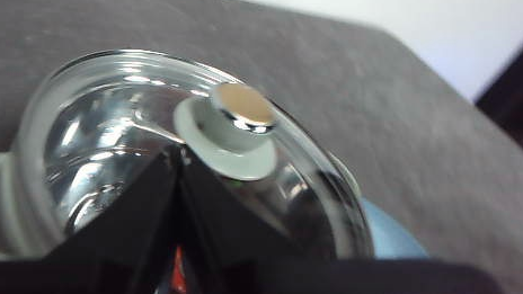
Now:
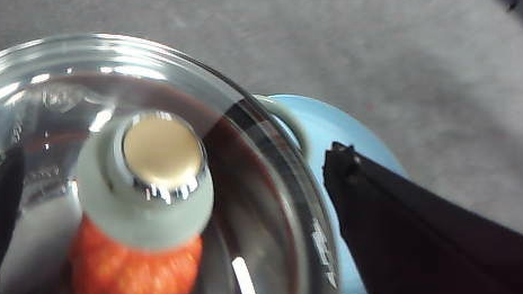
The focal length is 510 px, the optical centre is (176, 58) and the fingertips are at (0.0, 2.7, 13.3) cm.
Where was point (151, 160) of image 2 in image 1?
[236, 106]
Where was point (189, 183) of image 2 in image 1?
[260, 126]
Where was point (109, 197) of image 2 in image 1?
[200, 134]
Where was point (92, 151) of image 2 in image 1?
[187, 106]
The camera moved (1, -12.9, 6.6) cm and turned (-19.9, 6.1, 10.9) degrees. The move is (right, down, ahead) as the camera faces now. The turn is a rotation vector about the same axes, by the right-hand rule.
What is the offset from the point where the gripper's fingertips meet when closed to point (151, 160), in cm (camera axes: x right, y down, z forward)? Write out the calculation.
Same point in image 1: (236, 106)
Lens distortion: small
Without the rotation = (236, 106) rotated by (19.9, -6.1, -10.9) degrees = (173, -80)
Disparity in y = -80 - 160 = -240 px
Pixels from centre = -80 - 58 = -138 px
Depth = (focal length × move down - pixels from centre × move ahead) / disparity = (510 × (-12.9) - (-138) × 6.6) / (-240) = (-6579 - (-910.8)) / (-240) = -5668.2 / (-240) = 23.6 cm
Right of the camera = (x - centre x) × depth / focal length = (151 - 176) × 23.6 / 510 = -1.2 cm
Down from the camera = (y - centre y) × depth / focal length = (160 - 58) × 23.6 / 510 = 4.7 cm
From the fingertips = (right, down, depth) - fingertips = (-1.2, 4.7, 23.6) - (0.0, 2.7, 13.3) = (-1.2, 2.0, 10.3) cm
Between the fingers? no
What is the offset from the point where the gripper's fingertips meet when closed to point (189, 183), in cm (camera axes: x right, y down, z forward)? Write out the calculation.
Same point in image 1: (260, 126)
Lens distortion: small
Without the rotation = (260, 126) rotated by (19.9, -6.1, -10.9) degrees = (200, -64)
Disparity in y = -64 - 183 = -247 px
Pixels from centre = -64 - 58 = -122 px
Depth = (focal length × move down - pixels from centre × move ahead) / disparity = (510 × (-12.9) - (-122) × 6.6) / (-247) = (-6579 - (-805.2)) / (-247) = -5773.8 / (-247) = 23.4 cm
Right of the camera = (x - centre x) × depth / focal length = (189 - 176) × 23.4 / 510 = 0.6 cm
Down from the camera = (y - centre y) × depth / focal length = (183 - 58) × 23.4 / 510 = 5.7 cm
From the fingertips = (right, down, depth) - fingertips = (0.6, 5.7, 23.4) - (0.0, 2.7, 13.3) = (0.6, 3.0, 10.1) cm
Between the fingers? no
